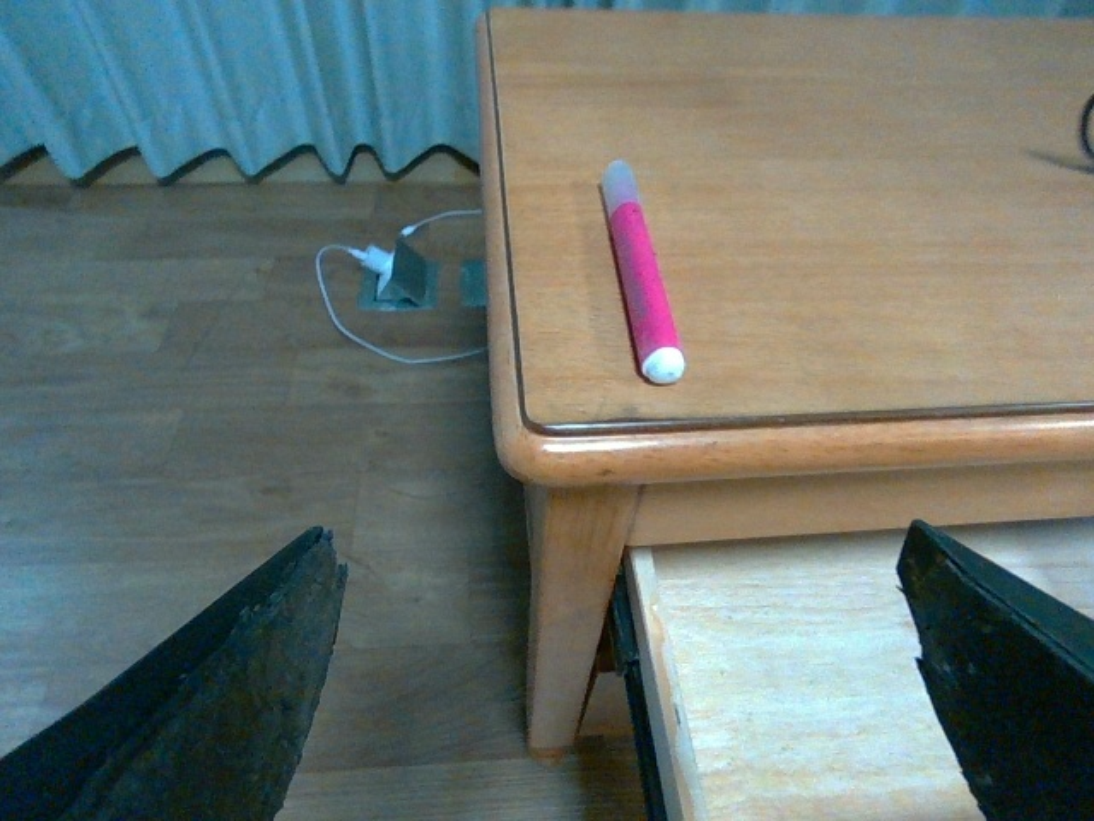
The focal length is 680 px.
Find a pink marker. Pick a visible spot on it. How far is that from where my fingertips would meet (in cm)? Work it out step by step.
Where the fingertips would meet: pixel (606, 564), depth ~ 10.2 cm
Pink marker: pixel (641, 272), depth ~ 26.6 cm
Forward = object depth - fingertip depth = 26.6 - 10.2 = 16.4 cm
Right of the fingertips ~ 2.8 cm
Down from the fingertips ~ -7.9 cm
Straight-line distance = sqrt(forward**2 + right**2 + down**2) = sqrt(16.4**2 + 2.8**2 + (-7.9)**2) = 18.4 cm
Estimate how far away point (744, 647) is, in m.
0.391
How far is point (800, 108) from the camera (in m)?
0.415
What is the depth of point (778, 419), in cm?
23.7
